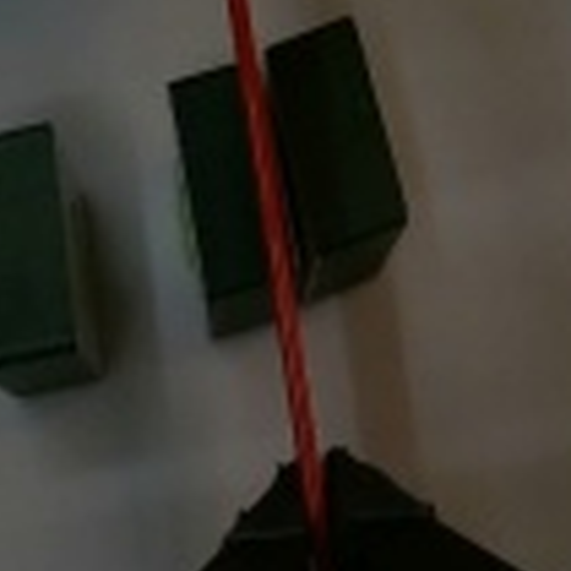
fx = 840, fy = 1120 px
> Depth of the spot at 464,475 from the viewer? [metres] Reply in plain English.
0.19 m from the camera.
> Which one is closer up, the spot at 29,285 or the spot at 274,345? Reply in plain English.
Looks like the spot at 29,285.
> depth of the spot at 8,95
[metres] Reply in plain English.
Roughly 0.20 m from the viewpoint.
